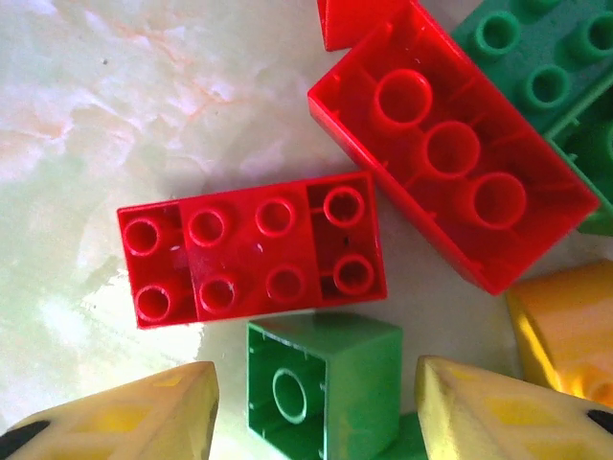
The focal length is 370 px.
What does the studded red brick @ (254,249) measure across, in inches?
1.2 in

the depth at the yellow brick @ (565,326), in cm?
9.3 cm

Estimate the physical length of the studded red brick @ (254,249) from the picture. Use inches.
2.5 in

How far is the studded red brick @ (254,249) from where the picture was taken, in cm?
9.0 cm

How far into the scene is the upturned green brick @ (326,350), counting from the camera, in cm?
8.6 cm

